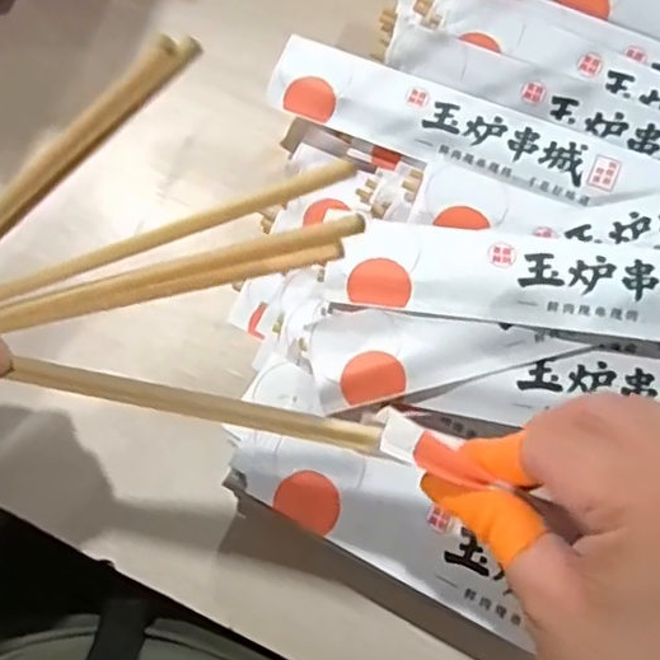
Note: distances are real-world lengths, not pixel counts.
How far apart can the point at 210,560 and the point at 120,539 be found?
4.8cm

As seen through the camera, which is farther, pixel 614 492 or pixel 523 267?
pixel 523 267

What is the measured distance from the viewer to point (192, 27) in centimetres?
46.8

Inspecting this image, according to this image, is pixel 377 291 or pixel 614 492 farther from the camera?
pixel 377 291

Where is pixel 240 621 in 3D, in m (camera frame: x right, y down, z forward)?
(-0.046, 0.144, 0.383)

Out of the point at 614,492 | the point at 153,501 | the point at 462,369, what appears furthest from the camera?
the point at 153,501

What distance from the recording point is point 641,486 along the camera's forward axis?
8.86 inches

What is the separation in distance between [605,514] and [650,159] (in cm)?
23.7

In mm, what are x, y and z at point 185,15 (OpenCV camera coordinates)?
(-96, -206, 468)

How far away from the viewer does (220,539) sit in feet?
1.281

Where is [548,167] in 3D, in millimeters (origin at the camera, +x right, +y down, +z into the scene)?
(116, -89, 401)

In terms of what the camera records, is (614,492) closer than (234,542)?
Yes

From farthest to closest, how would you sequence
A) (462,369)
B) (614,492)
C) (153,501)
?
(153,501), (462,369), (614,492)

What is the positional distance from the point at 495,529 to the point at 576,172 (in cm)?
21.7

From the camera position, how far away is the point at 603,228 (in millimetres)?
377

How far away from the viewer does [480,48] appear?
406 mm

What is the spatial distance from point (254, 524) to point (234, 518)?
0.036 ft

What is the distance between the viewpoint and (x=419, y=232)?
1.203 ft

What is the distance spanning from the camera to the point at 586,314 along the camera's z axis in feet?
1.171

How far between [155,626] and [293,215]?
23.1cm

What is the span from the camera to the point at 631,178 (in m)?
0.394

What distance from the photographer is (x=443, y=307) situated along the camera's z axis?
0.361m

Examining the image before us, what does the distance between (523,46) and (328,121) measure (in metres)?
0.113
